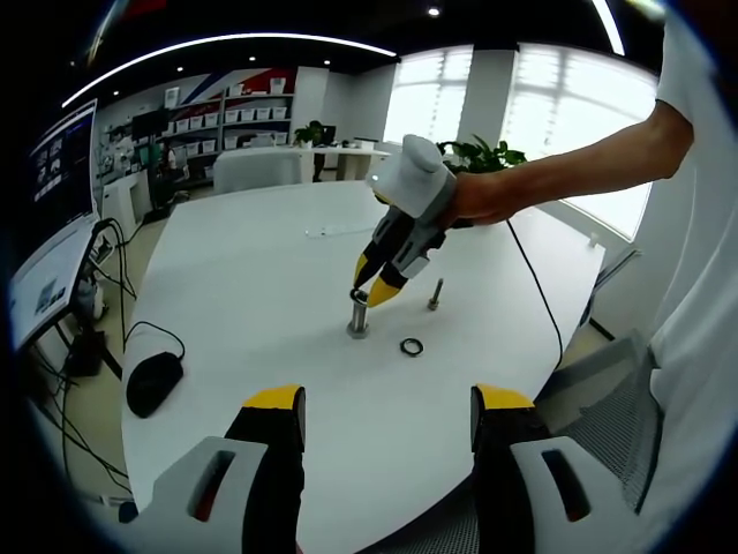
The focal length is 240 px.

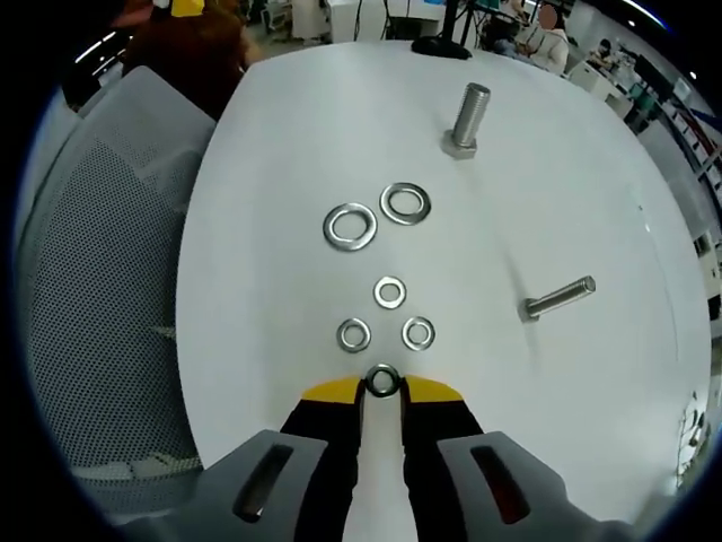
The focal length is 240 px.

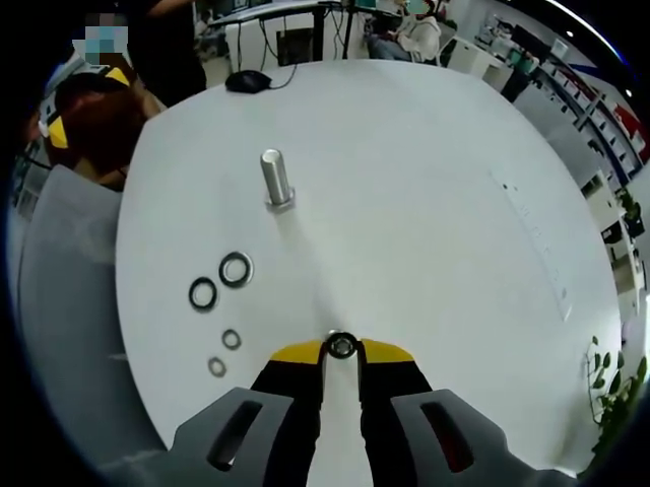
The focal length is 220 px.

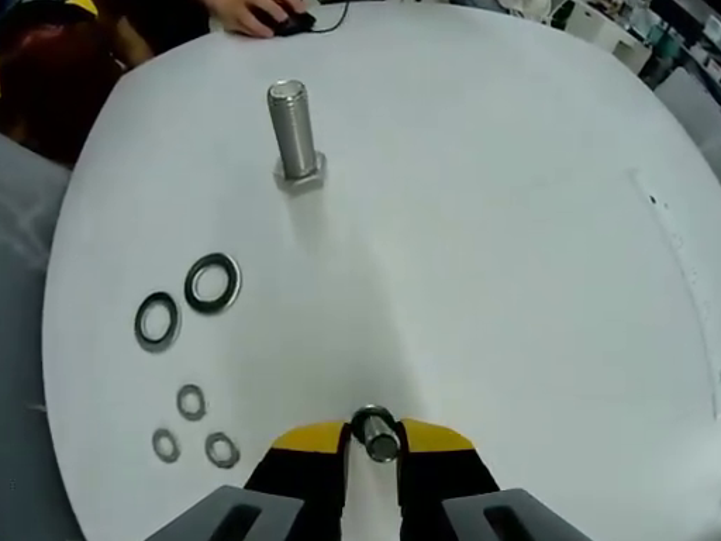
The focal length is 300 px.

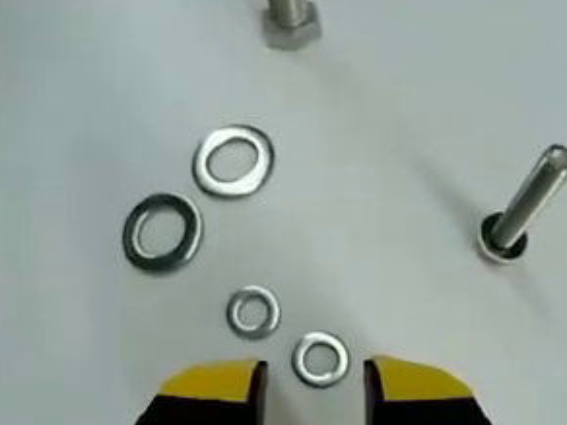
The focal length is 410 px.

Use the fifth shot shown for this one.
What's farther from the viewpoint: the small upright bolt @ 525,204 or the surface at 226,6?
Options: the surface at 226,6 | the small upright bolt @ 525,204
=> the surface at 226,6
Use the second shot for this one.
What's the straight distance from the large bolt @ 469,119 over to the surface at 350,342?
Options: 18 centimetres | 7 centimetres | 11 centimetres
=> 18 centimetres
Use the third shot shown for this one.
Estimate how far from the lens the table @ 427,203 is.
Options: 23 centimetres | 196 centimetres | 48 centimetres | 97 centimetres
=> 23 centimetres
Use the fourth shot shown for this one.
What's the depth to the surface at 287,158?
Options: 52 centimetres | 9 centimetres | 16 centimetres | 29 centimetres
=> 16 centimetres
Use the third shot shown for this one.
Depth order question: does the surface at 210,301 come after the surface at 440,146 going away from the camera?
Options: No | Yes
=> No
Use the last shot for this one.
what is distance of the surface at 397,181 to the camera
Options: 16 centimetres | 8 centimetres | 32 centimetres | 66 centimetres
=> 16 centimetres
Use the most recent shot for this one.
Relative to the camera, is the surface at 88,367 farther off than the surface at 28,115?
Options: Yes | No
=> No
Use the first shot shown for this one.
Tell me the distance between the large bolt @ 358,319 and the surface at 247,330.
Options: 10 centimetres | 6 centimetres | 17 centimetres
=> 17 centimetres
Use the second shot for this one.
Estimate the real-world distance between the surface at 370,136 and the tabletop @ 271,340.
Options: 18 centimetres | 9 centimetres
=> 18 centimetres
